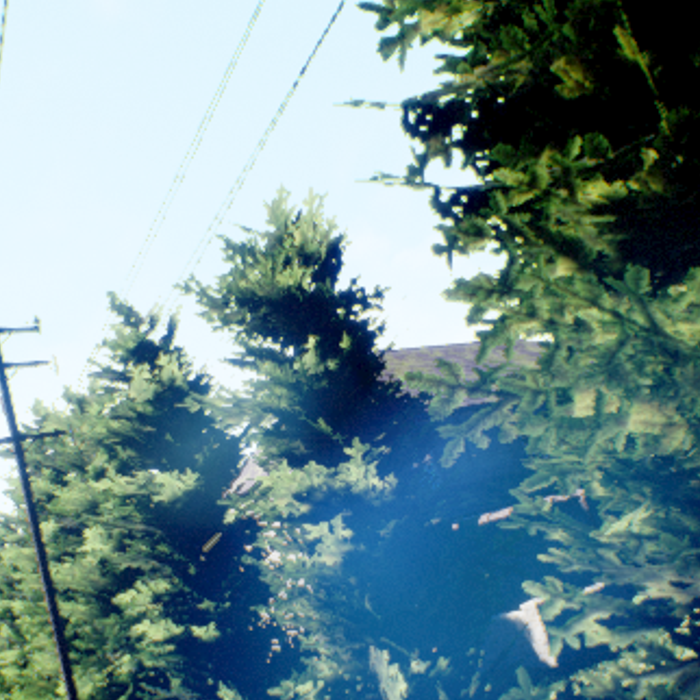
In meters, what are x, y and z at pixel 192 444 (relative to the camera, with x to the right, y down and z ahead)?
(-2.97, 1.84, 12.70)

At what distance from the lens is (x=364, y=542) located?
7.57 m

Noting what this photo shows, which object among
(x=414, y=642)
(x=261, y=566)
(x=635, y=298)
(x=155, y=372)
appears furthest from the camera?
(x=155, y=372)

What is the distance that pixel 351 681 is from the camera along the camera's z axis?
719cm

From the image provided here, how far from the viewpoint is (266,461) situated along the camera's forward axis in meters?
9.81

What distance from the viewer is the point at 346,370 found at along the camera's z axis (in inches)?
331

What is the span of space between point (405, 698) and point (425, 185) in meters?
5.44

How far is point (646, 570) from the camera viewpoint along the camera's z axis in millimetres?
4289

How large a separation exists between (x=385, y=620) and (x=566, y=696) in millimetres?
2256

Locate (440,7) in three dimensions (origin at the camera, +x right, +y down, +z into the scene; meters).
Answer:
(0.63, -2.42, 5.57)

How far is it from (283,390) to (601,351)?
5.54 m

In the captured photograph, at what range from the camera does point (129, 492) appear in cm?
1286

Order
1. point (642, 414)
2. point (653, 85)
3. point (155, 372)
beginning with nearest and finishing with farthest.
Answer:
point (642, 414), point (653, 85), point (155, 372)

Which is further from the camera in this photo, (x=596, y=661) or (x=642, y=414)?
(x=596, y=661)

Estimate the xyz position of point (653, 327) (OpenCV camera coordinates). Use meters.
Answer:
(1.41, -0.07, 3.41)

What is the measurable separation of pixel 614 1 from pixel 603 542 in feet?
10.4

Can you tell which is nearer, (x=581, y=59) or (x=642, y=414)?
(x=642, y=414)

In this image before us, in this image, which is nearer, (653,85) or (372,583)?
(653,85)

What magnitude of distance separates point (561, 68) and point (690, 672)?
4317 mm

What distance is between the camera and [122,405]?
13117mm

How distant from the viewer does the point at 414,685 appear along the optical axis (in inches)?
295

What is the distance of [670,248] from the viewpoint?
15.3 feet

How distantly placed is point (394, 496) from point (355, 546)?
728 millimetres
